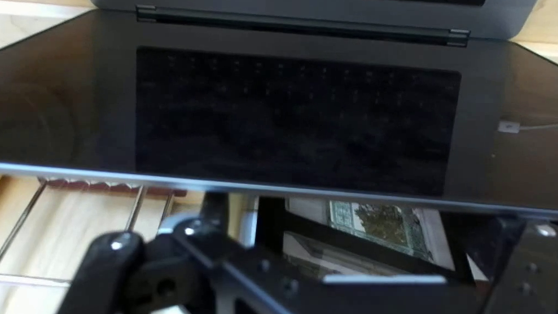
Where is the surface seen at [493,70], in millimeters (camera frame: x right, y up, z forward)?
(142, 58, 272)

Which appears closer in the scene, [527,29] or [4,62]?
[4,62]

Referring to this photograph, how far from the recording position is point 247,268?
91 millimetres

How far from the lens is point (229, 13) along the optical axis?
32.8cm

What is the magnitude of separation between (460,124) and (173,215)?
1.214 feet

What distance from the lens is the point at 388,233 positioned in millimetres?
342

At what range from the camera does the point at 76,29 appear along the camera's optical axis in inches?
10.81

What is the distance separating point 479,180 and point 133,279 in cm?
12.2

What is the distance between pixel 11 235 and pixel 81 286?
411mm

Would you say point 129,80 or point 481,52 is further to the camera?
point 481,52

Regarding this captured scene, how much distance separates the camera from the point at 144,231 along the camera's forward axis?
1.487 ft

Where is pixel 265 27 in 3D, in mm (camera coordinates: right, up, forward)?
(-12, 108, 333)

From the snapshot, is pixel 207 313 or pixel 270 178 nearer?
pixel 207 313

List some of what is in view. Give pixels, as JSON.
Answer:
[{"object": "thin dark grey laptop", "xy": [290, 109]}]

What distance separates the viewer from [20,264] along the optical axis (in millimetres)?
412

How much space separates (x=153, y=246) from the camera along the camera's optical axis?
11.4 centimetres

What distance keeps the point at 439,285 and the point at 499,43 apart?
1.025 feet

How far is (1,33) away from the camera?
0.344 meters
